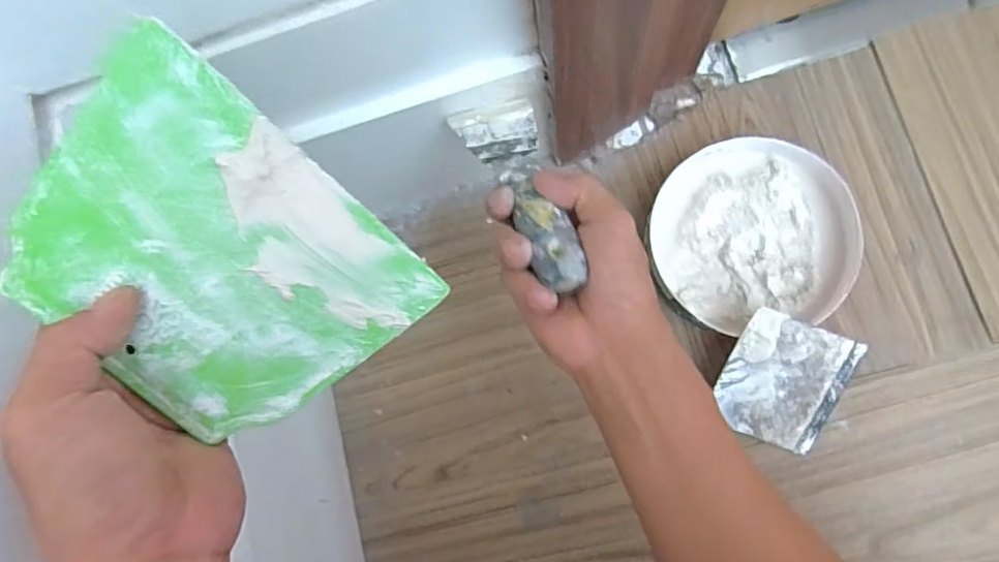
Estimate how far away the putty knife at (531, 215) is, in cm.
38.4
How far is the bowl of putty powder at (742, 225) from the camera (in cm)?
54.1
